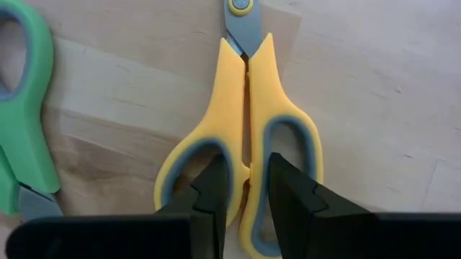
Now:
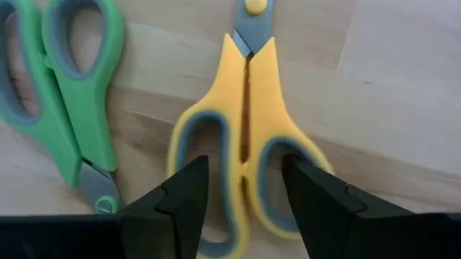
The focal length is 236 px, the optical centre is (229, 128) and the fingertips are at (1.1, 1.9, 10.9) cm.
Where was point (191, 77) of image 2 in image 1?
[130, 102]
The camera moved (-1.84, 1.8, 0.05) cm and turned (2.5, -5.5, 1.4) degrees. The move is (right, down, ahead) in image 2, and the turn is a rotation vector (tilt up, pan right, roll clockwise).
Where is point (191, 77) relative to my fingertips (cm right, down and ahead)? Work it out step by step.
Match in image 1: (130, 102)
Lens distortion: small
With the camera's turn undone = (130, 102) rotated by (-2.5, 5.5, -1.4) degrees = (156, 115)
Disparity in y = 115 - 77 = 38 px
Pixels from centre = 115 - 128 = -13 px
Depth = (focal length * move down - pixels from centre * move ahead) / disparity = (236 * 1.8 - (-13) * 0.05) / 38 = (424.8 - (-0.65)) / 38 = 425.45 / 38 = 11.2 cm
Right of the camera = (x - centre x) * depth / focal length = (191 - 229) * 11.2 / 236 = -1.8 cm
Down from the camera = (y - centre y) * depth / focal length = (77 - 128) * 11.2 / 236 = -2.4 cm
From the fingertips = (right, down, depth) - fingertips = (-1.8, -2.4, 11.2) - (1.1, 1.9, 10.9) = (-2.9, -4.3, 0.3) cm
Between the fingers? no
